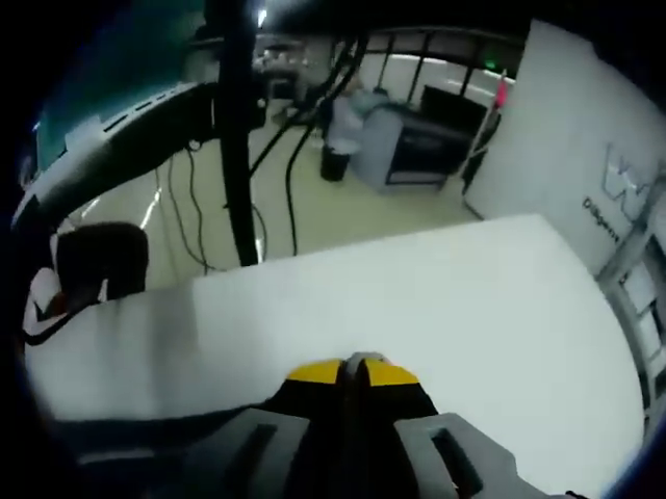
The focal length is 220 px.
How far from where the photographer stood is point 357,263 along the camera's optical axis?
0.643ft

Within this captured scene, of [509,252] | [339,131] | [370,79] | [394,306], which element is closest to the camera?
[394,306]

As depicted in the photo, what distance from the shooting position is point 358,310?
0.536ft

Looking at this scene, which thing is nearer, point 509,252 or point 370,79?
point 509,252

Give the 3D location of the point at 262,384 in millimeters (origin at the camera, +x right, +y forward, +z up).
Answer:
(-51, 112, -75)

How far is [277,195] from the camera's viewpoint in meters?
1.645

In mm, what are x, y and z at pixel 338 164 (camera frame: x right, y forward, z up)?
(-67, 1695, 785)

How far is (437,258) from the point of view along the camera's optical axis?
0.225m

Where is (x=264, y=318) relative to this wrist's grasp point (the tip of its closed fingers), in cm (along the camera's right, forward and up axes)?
(-6.8, 1.5, 1.5)

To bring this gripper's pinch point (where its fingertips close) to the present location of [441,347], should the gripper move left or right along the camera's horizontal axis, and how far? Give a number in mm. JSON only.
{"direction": "right", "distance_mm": 62}

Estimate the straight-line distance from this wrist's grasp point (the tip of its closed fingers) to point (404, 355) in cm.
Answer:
3.5

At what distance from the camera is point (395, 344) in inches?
5.85

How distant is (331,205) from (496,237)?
4.744ft

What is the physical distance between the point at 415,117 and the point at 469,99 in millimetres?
1607

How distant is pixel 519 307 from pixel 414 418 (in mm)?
223

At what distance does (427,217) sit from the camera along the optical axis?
180.6 cm

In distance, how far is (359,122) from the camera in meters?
1.594

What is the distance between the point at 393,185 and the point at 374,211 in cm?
30.9

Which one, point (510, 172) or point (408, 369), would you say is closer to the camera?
point (408, 369)

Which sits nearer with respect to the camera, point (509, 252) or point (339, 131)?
point (509, 252)

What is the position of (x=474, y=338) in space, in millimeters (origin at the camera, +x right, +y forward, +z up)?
(110, 161, -68)

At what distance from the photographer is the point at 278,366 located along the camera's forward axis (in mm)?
122

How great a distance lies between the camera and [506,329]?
0.569 feet

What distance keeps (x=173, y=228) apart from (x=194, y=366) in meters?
1.632

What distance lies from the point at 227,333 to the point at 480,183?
243.0 cm

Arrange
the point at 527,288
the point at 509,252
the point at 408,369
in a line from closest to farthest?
the point at 408,369 < the point at 527,288 < the point at 509,252

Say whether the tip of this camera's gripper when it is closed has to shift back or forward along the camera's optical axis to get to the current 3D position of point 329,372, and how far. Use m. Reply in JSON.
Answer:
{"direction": "back", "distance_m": 0.034}
